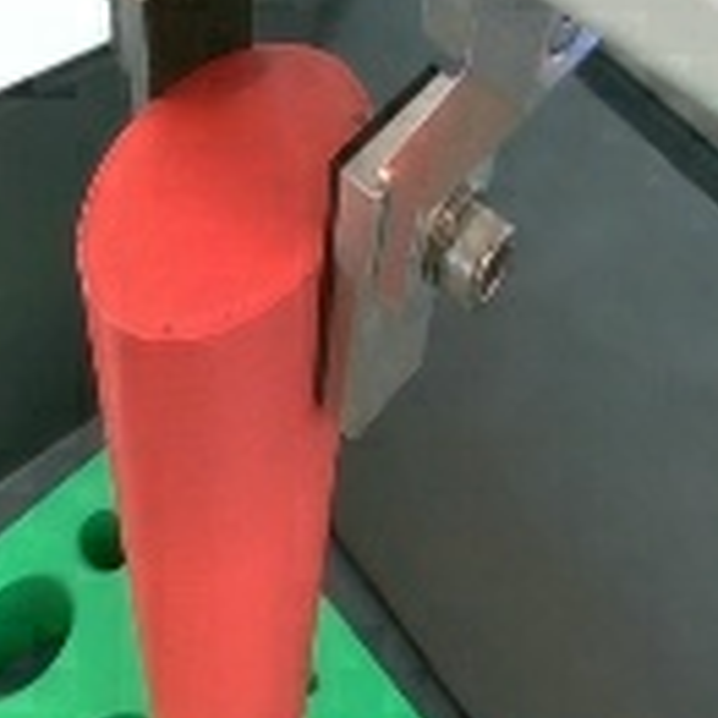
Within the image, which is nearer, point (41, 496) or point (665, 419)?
point (665, 419)

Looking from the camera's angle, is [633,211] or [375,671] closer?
[375,671]

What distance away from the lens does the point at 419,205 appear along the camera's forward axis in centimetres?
12.0

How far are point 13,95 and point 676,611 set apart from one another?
0.340m

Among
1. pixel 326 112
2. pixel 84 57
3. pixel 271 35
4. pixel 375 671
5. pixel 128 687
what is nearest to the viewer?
pixel 326 112

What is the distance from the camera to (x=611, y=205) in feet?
1.355

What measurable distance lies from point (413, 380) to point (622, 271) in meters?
0.106

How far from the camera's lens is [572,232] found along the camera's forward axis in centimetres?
41.9

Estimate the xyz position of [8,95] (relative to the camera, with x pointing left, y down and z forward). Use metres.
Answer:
(0.159, -0.090, 0.377)

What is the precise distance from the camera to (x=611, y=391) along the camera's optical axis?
1.330ft

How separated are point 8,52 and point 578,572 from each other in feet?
1.248

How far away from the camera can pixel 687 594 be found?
0.383m

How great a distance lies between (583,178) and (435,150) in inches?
12.52

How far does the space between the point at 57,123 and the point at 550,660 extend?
29.9 cm

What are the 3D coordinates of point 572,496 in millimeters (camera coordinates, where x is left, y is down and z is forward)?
(-97, 48, 408)

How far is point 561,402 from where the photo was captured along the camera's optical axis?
0.415m

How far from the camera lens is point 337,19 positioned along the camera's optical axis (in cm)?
49.3

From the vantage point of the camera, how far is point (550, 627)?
40.7 centimetres

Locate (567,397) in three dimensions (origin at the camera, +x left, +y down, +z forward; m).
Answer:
(-0.095, 0.014, 0.414)

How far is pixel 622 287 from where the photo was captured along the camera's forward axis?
1.338 ft

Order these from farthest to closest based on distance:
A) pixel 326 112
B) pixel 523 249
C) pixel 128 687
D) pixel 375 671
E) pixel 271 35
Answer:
1. pixel 271 35
2. pixel 523 249
3. pixel 375 671
4. pixel 128 687
5. pixel 326 112

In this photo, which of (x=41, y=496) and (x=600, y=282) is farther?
(x=41, y=496)

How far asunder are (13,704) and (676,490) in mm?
292
